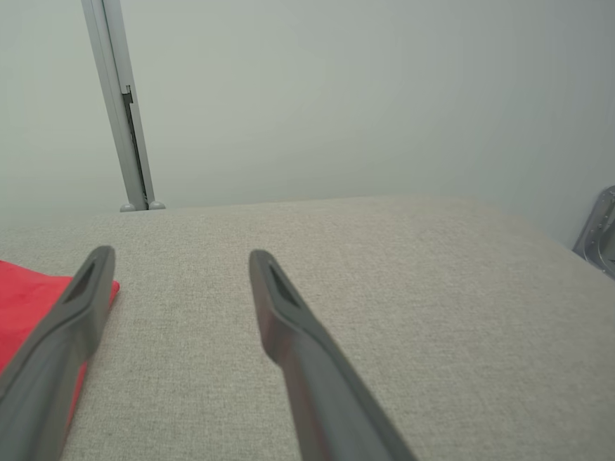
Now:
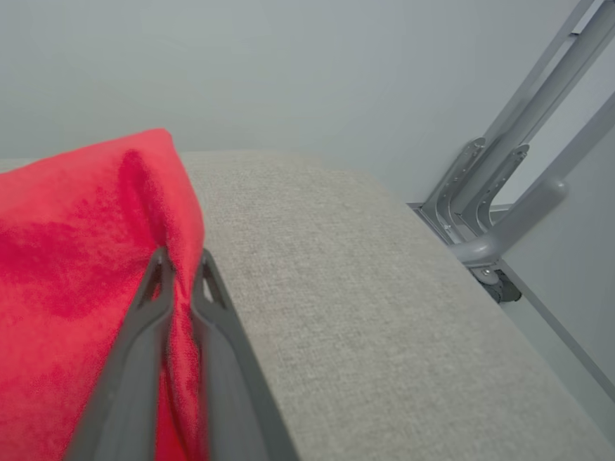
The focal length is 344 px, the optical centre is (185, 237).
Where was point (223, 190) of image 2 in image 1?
[395, 206]
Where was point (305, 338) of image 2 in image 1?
[457, 259]
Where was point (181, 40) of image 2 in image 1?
[341, 134]
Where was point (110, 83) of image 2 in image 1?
[290, 165]
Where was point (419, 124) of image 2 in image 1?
[549, 178]
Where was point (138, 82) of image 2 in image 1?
[308, 162]
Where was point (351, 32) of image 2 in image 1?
[471, 115]
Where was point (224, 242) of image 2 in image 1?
[403, 226]
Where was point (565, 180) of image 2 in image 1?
out of view
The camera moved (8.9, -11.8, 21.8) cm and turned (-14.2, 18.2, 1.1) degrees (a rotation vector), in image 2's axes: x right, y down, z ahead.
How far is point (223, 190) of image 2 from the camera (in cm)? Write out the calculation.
Match in image 1: (395, 206)
Lens distortion: small
Without the rotation = (395, 206) rotated by (14.2, -18.2, -1.1) degrees = (271, 123)
Disparity in y = 123 - 190 = -67 px
Pixels from centre = 123 - 237 = -114 px
Depth = (focal length × move down - pixels from centre × move ahead) / disparity = (344 × (-11.8) - (-114) × 21.8) / (-67) = (-4059.2 - (-2485.2)) / (-67) = -1574 / (-67) = 23.5 cm
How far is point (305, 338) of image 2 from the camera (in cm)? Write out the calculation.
Match in image 1: (457, 259)
Lens distortion: too large to triangulate
Depth by eye ≈ 16.1 cm
